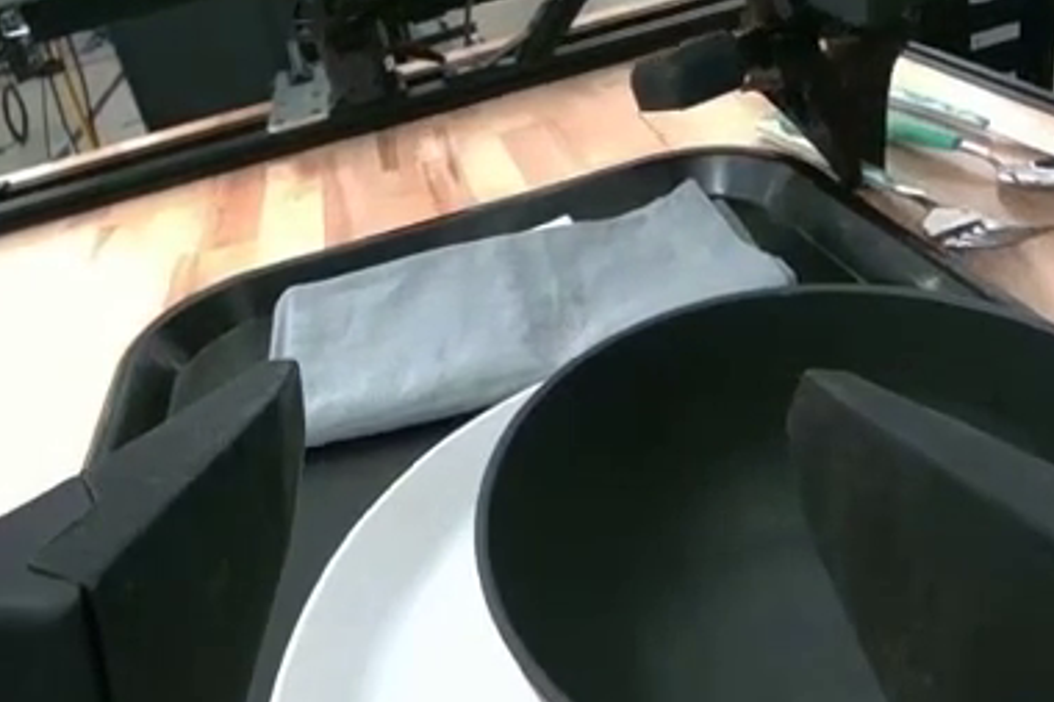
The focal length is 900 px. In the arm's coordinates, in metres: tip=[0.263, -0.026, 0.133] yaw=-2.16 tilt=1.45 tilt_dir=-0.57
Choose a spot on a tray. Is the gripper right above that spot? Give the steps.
Tray: pixel (841, 245)
Going straight down, the gripper lands: below the picture
Gap right in the picture ≈ 0.134 m
Gap up in the picture ≈ 0.284 m
Picture right, in the arm's axes = (cos(yaw), sin(yaw)) = (cos(-2.16), sin(-2.16)) = (-0.556, -0.831)
Picture up, in the arm's axes = (-sin(yaw), cos(yaw)) = (0.831, -0.556)
Move = gap right * picture right + gap up * picture up = 0.134 * (-0.556, -0.831) + 0.284 * (0.831, -0.556) = (0.161, -0.269) m
Goal = tip + move = (0.263, -0.026) + (0.161, -0.269) = (0.424, -0.295) m
Length of the move = sqrt(0.161^2 + (-0.269)^2) = 0.313 m
Lined up (within 0.02 m)? 0.313 >= 0.02, so no
